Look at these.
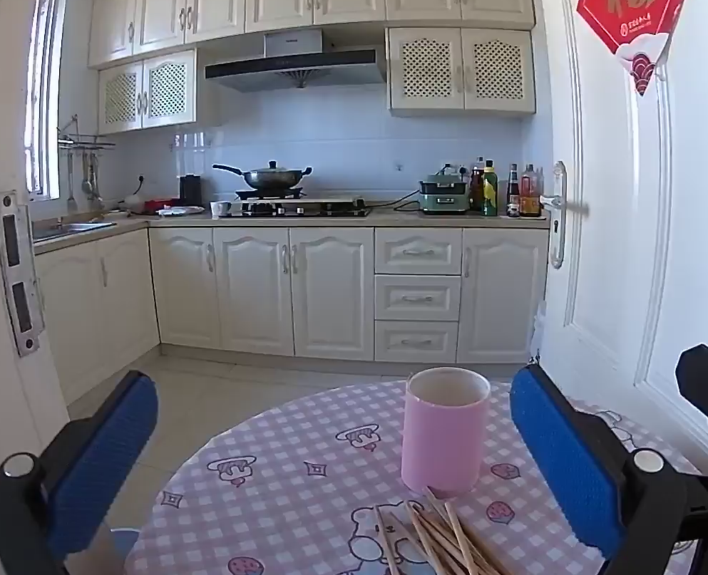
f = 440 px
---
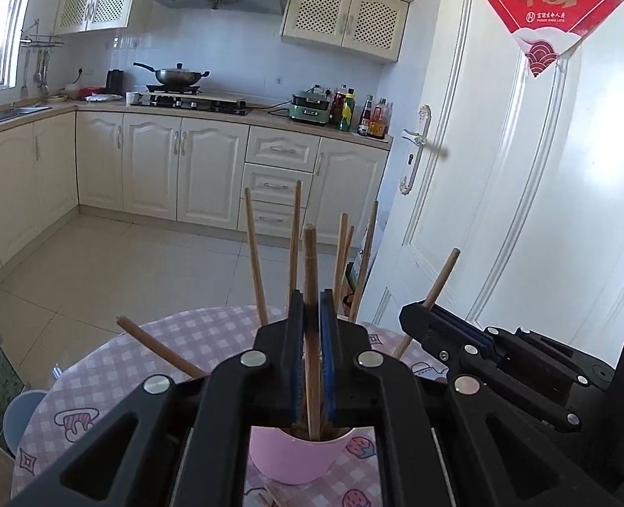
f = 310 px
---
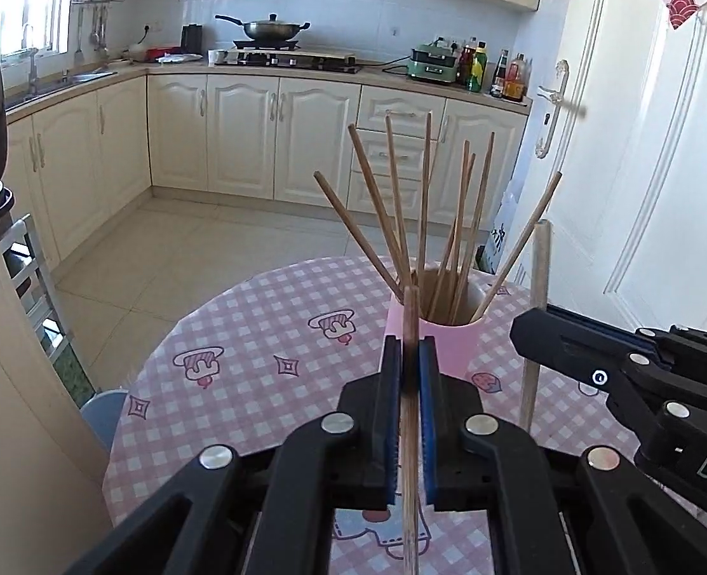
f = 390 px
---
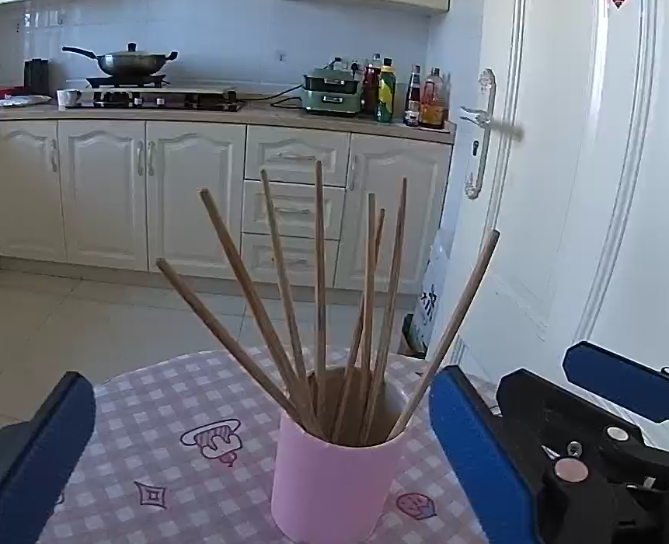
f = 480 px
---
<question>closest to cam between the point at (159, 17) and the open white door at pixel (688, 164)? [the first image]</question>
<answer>The open white door at pixel (688, 164).</answer>
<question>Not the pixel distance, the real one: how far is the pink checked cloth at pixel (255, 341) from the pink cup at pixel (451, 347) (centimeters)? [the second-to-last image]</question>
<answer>21 centimeters.</answer>
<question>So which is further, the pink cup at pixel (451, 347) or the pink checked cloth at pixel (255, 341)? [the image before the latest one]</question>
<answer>The pink checked cloth.</answer>
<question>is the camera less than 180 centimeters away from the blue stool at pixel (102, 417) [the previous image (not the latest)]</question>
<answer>Yes.</answer>
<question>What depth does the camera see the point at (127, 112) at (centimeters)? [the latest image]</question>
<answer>169 centimeters.</answer>
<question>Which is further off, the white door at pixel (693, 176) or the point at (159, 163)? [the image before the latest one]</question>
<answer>The point at (159, 163).</answer>
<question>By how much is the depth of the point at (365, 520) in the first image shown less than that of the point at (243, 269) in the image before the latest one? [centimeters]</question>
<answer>130 centimeters.</answer>
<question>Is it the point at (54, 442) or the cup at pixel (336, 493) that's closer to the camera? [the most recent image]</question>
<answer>The point at (54, 442).</answer>
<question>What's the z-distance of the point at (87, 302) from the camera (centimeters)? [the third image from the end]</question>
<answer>116 centimeters.</answer>
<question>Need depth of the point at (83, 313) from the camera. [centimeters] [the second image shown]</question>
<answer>110 centimeters.</answer>
